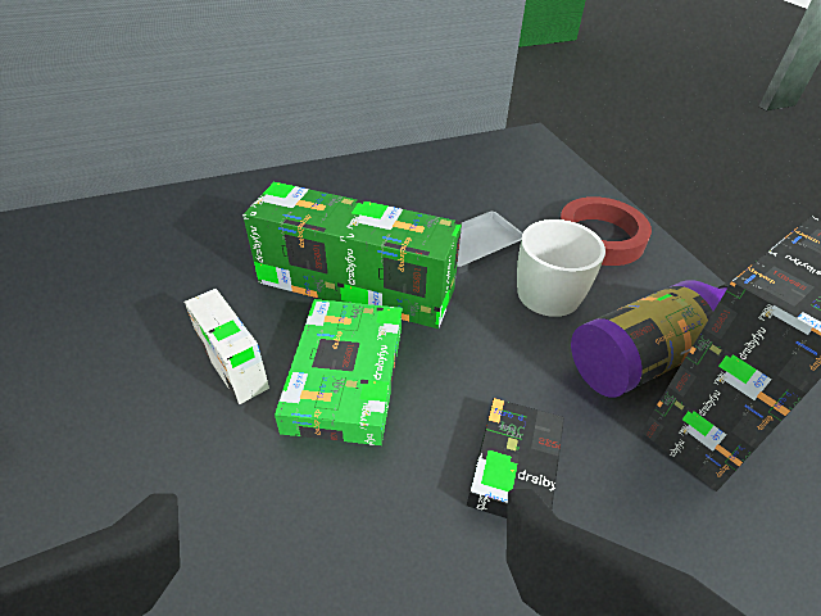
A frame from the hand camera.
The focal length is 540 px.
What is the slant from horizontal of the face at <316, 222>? around 1 deg
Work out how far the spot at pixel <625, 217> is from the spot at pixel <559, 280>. around 20.7 centimeters
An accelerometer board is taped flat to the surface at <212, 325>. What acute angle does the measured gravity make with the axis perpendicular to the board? around 1 deg
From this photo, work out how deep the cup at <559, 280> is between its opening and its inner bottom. around 6.5 centimeters
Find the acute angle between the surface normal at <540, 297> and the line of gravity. around 82 deg
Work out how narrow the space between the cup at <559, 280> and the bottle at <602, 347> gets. around 3.9 centimeters
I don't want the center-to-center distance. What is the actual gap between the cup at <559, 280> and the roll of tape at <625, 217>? around 4.0 centimeters
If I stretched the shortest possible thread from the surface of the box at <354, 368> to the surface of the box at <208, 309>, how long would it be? around 2.2 centimeters
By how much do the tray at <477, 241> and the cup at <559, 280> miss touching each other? around 4.1 centimeters
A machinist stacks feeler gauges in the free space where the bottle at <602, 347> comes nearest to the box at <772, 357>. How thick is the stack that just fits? around 0.5 centimeters
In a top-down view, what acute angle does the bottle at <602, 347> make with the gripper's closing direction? around 27 deg
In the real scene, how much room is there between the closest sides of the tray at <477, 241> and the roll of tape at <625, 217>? around 4.4 centimeters
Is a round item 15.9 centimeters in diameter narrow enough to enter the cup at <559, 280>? nope
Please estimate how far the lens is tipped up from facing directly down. around 45 deg
